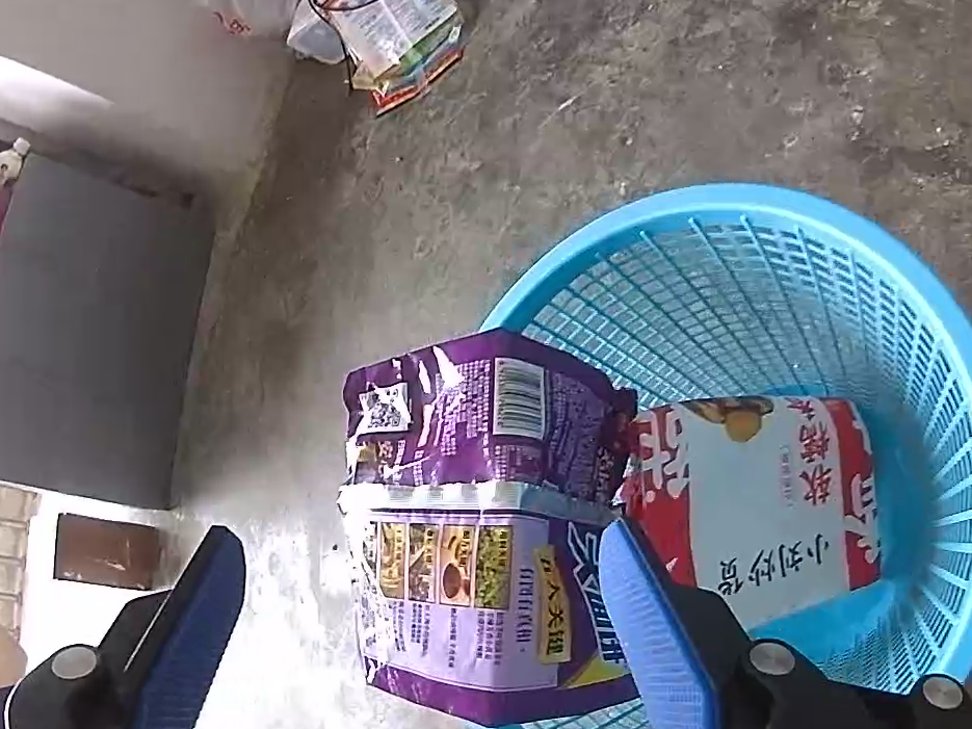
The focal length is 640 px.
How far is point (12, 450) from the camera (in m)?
0.867
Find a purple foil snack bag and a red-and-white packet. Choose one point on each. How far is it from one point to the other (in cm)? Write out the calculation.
Purple foil snack bag: pixel (490, 404), depth ~ 27.7 cm
Red-and-white packet: pixel (750, 497), depth ~ 28.5 cm
Difference in the image plane ~ 14.3 cm
Depth difference = 28.5 - 27.7 = 0.8 cm
Straight-line distance = sqrt(difference in the image plane**2 + depth difference**2) = sqrt(14.3**2 + 0.8**2) = 14.3 cm
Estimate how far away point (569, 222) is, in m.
0.547
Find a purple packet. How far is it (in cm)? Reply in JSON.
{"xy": [484, 620], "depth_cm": 25.4}
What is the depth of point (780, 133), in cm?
40.9
